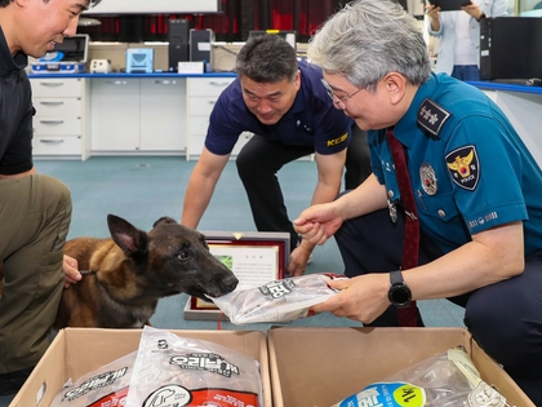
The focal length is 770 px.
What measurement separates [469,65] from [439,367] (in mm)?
4598

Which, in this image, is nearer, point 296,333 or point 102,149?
point 296,333

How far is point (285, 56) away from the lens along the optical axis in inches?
99.0

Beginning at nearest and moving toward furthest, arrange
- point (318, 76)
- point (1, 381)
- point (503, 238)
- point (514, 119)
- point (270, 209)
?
point (503, 238)
point (1, 381)
point (318, 76)
point (270, 209)
point (514, 119)

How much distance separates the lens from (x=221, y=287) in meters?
2.03

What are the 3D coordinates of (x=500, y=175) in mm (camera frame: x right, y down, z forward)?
(420, -51, 1446)

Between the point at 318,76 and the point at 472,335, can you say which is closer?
the point at 472,335

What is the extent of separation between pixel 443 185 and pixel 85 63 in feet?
21.7

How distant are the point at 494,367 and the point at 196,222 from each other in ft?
5.08

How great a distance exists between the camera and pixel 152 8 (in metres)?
8.00

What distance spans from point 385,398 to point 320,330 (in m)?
0.22

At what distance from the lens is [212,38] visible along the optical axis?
788cm

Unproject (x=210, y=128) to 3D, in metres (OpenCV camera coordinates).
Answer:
(-0.22, -0.27, 2.81)

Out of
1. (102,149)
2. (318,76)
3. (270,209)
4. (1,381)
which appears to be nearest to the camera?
(1,381)

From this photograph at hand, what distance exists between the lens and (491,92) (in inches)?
190

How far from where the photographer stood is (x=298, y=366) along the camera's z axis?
155cm

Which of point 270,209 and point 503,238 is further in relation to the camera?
point 270,209

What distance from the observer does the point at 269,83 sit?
250cm

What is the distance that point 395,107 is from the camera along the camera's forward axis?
1556mm

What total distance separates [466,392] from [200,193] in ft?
5.10

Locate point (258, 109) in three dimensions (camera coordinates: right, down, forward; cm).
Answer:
(-4, -32, 266)

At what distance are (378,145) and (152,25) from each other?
739 centimetres

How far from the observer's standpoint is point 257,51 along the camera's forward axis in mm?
2492
